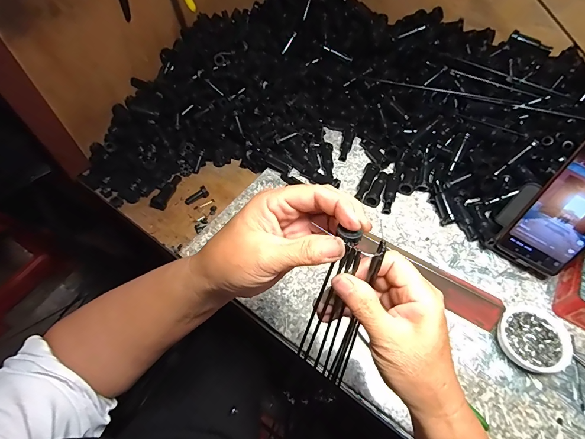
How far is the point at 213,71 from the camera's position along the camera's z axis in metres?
0.56

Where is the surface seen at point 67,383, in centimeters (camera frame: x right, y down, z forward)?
(-19.0, 13.9, 28.1)

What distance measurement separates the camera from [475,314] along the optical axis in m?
0.41

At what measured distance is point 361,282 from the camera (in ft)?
0.78

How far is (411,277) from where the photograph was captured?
24.0cm

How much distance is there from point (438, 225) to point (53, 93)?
1.921 ft

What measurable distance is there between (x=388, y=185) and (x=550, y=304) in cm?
26.1

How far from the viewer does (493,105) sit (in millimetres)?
514

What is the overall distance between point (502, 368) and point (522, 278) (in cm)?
13.0

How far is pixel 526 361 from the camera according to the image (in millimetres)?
374

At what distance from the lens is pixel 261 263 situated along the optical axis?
0.22 metres

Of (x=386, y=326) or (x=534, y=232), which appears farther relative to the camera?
(x=534, y=232)

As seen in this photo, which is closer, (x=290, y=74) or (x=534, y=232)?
(x=534, y=232)

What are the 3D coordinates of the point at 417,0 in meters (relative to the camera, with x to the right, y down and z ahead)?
(0.234, -0.408, 0.621)

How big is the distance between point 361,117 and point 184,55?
327mm

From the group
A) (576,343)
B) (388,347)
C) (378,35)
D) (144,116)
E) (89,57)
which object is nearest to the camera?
(388,347)

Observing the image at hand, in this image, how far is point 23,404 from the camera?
0.807 feet

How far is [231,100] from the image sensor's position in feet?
1.90

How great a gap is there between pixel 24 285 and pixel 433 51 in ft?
4.82

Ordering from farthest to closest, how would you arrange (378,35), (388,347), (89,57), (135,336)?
1. (378,35)
2. (89,57)
3. (135,336)
4. (388,347)

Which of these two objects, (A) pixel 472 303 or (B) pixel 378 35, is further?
(B) pixel 378 35

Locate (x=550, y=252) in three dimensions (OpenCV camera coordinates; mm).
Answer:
(327, 42, 422)

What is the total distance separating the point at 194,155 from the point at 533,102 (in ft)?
1.82
